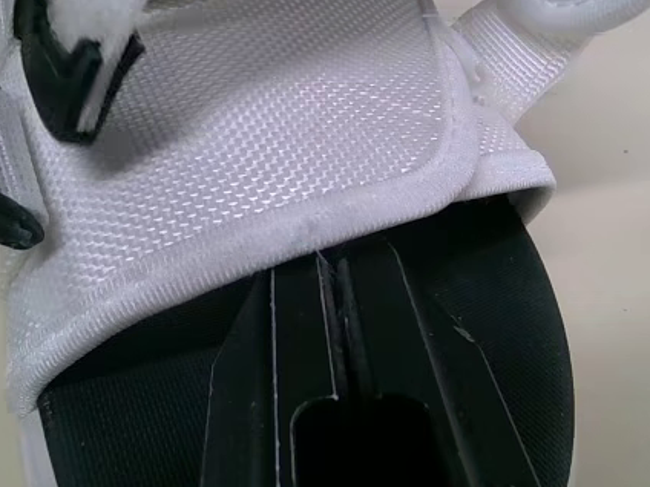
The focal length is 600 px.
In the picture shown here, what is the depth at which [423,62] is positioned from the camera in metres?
0.113

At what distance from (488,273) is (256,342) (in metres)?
0.051

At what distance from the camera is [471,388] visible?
66 mm

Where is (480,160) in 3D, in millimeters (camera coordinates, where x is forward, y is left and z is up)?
(106, -27, 15)

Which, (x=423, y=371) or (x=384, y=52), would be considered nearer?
(x=423, y=371)

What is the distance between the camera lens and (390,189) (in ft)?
0.301

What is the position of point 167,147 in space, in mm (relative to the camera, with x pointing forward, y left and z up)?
(92, 25, 15)

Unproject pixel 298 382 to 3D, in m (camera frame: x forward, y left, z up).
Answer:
(0.064, 0.003, -0.015)

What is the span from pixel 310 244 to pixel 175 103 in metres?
0.034

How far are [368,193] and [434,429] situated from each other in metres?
0.039

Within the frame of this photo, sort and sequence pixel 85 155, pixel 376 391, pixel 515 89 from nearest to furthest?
1. pixel 376 391
2. pixel 85 155
3. pixel 515 89

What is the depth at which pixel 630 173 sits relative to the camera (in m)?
0.177

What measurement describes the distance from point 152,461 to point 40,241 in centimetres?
3.7

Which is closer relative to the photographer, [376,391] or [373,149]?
[376,391]

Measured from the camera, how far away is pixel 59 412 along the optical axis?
0.089 metres

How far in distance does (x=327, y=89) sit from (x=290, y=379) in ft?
0.179

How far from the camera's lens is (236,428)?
61mm

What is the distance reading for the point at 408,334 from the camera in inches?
2.69

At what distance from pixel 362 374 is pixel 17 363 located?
0.057 m

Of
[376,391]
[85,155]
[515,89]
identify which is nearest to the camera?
[376,391]

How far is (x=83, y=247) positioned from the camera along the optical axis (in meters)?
0.089

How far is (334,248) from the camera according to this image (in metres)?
0.083
